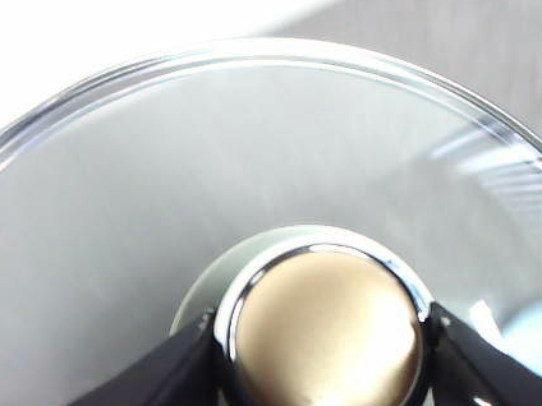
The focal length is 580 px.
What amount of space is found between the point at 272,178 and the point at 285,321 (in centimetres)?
53.8

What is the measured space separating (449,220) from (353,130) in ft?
0.53

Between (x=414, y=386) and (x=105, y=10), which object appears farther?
(x=105, y=10)

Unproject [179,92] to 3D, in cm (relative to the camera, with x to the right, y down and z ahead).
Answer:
(-11.2, -13.7, 73.3)

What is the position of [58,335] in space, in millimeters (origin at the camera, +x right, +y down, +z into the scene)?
(-192, 120, 548)

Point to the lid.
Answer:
[290, 220]

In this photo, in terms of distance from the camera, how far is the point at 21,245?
2.006ft

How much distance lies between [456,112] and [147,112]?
558 mm

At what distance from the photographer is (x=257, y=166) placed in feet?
2.14

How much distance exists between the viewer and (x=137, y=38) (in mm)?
692

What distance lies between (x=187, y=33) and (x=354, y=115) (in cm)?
22.9

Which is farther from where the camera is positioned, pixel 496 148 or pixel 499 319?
pixel 499 319

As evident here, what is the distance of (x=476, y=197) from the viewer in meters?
0.61

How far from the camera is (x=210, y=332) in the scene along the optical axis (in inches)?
4.54

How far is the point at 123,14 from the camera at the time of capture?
661 mm

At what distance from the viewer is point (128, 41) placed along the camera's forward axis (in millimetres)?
688

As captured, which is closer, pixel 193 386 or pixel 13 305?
pixel 193 386

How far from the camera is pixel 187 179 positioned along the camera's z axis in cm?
64.9
